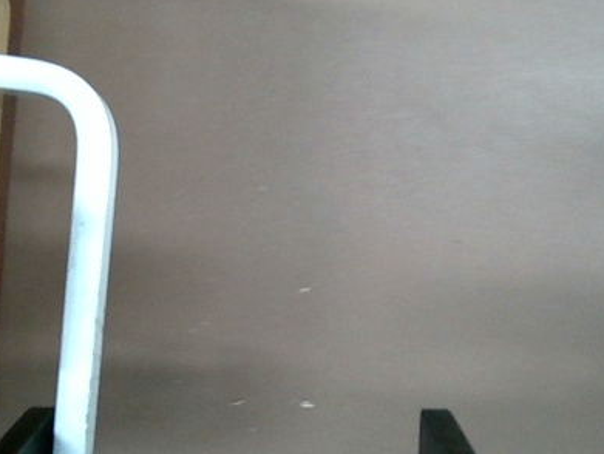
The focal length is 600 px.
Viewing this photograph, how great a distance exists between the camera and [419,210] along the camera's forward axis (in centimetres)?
28.4

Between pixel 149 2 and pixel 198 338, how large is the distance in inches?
6.19

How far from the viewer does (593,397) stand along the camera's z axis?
295 millimetres

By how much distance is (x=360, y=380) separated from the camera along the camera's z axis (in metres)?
0.286

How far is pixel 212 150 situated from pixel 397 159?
86 millimetres

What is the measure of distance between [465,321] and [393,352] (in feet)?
0.123

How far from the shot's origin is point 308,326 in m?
0.283

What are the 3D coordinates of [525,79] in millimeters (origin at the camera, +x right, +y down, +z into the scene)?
(105, -70, 284)

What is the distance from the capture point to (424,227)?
284 mm

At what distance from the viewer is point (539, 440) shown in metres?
0.294

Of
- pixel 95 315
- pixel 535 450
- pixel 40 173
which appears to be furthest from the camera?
pixel 535 450

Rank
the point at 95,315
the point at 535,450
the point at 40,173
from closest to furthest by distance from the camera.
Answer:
the point at 95,315 < the point at 40,173 < the point at 535,450

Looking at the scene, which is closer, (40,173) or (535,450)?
(40,173)

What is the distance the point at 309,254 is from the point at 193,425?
9.8 cm

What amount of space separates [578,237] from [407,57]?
0.118m

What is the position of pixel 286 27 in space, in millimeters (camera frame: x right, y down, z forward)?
(-7, -93, 274)

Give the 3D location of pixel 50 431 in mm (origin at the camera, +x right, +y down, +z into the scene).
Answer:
(-59, 48, 139)

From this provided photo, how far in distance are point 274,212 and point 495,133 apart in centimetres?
11.1

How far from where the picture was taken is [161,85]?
0.892ft

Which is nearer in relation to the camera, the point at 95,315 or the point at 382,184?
the point at 95,315

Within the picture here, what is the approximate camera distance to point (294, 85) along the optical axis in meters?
0.276

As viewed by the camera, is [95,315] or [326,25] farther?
[326,25]

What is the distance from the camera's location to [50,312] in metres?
0.274
